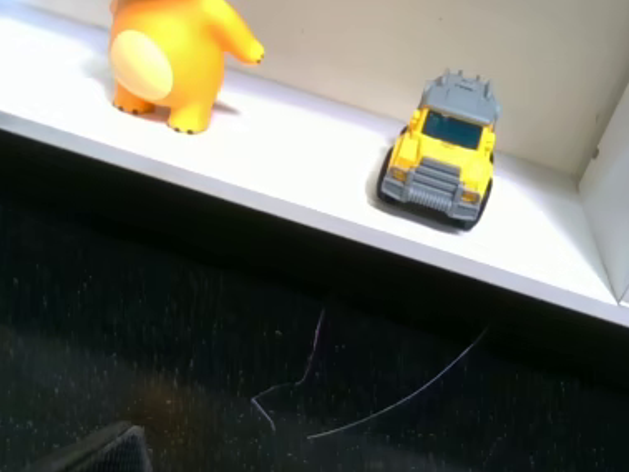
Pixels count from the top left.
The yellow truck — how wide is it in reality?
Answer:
The yellow truck is approximately 2.0 in in width.
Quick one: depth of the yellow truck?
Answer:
From the lens, the yellow truck is about 11.5 in away.
